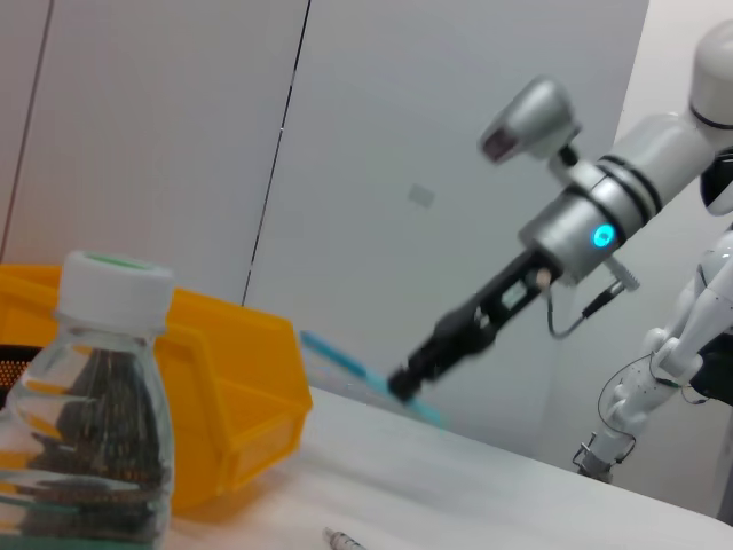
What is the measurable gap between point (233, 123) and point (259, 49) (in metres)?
0.09

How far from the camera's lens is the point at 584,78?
0.82m

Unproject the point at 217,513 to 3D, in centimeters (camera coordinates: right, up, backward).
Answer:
(-9.3, -15.6, -46.4)

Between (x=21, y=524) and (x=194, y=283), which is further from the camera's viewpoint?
(x=194, y=283)

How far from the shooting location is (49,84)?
53.3 cm

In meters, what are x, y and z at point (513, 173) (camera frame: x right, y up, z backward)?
(0.186, 0.126, -0.838)

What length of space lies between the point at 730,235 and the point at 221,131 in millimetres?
1714

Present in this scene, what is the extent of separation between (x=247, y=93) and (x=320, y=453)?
421mm

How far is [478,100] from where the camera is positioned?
2.773 feet

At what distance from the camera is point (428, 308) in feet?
2.83

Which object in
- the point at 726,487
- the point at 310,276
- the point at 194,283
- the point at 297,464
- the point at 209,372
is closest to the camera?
the point at 209,372

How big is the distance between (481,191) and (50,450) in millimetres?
711

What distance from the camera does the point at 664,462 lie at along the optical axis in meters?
2.25

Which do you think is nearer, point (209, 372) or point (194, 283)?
point (209, 372)

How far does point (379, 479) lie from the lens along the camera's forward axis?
0.60m

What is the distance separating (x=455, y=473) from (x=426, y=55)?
1.634 feet

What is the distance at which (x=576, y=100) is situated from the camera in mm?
821

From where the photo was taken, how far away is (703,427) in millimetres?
2215

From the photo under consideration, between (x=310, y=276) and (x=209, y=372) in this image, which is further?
(x=310, y=276)

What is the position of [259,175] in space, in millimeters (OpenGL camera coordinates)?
(-125, 129, -878)

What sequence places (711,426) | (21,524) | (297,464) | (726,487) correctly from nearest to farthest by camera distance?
(21,524) < (297,464) < (726,487) < (711,426)

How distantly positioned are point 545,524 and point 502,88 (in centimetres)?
50.0

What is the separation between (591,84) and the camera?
2.684 ft
